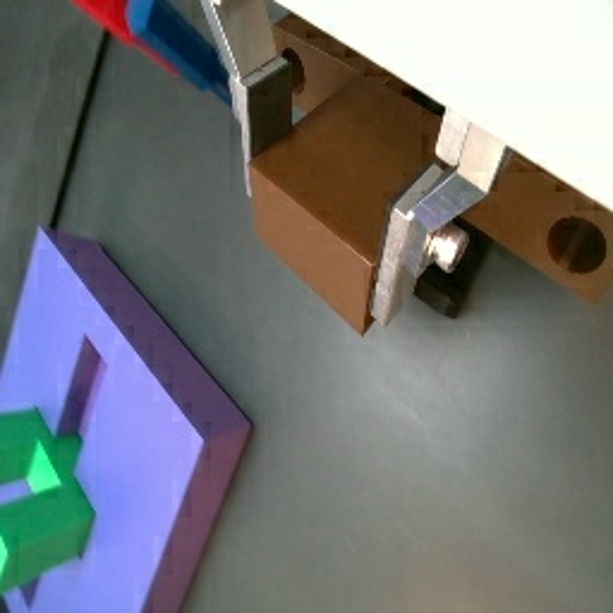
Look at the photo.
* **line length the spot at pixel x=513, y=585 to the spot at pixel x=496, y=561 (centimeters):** 1.0
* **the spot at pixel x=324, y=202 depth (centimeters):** 14.5
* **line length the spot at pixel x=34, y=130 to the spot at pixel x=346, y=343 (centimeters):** 36.6
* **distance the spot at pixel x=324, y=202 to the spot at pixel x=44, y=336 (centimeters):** 28.9
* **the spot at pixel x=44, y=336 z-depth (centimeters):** 31.7
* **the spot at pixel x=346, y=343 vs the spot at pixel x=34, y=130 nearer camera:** spot at pixel x=346, y=343
